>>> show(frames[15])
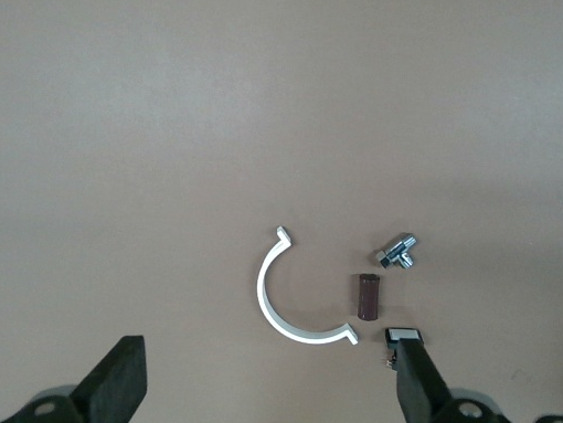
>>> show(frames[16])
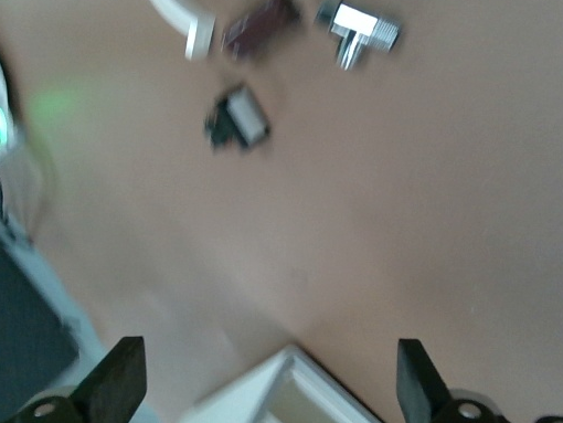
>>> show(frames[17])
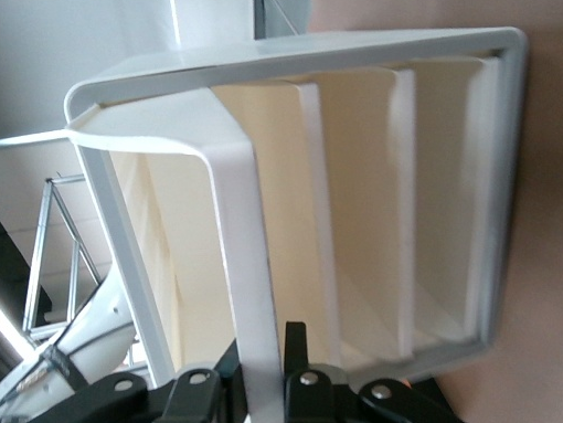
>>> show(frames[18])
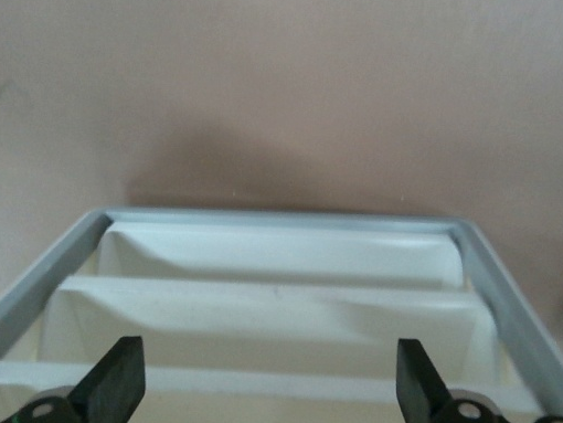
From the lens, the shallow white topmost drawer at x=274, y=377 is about 194 millimetres away.
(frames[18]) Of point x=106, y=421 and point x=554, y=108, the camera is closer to point x=106, y=421.
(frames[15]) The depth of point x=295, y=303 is 634 millimetres.
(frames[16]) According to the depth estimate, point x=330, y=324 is 478 millimetres from the camera.
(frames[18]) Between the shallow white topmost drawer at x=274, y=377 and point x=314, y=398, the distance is 21 millimetres.
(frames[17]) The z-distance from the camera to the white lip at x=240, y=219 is 118 millimetres.
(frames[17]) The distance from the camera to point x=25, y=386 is 491 millimetres.
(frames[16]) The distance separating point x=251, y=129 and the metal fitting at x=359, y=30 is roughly 124 millimetres.
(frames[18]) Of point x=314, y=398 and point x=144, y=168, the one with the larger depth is point x=144, y=168.
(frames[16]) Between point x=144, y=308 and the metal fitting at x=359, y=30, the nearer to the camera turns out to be the metal fitting at x=359, y=30.
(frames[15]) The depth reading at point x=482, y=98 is 558 millimetres.
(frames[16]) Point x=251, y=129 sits 367 millimetres from the camera.
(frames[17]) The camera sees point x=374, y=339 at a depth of 376 millimetres.
